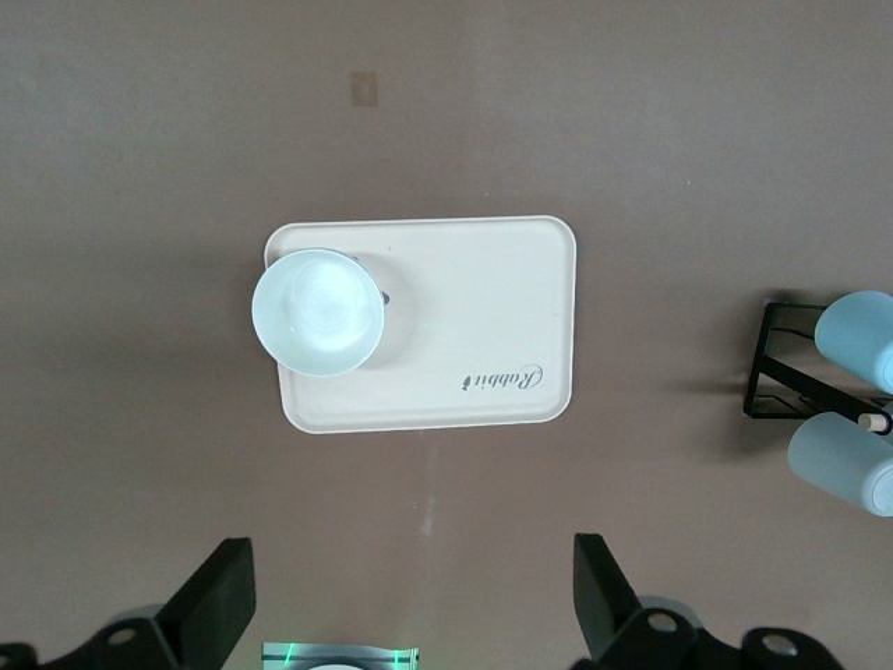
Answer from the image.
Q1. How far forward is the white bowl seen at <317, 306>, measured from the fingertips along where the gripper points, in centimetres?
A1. 37.4 cm

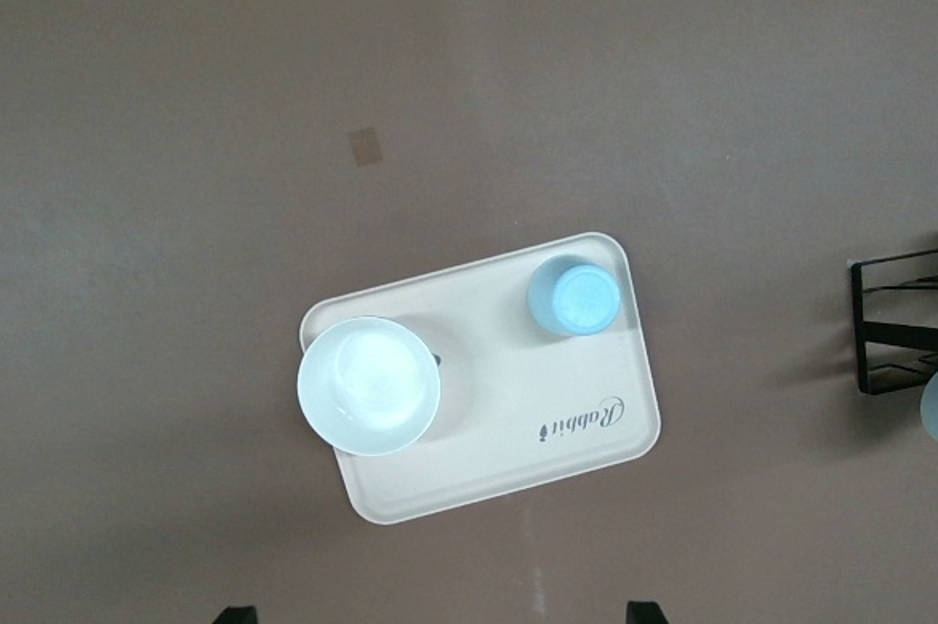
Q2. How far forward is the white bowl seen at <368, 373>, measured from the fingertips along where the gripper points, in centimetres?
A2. 40.1 cm

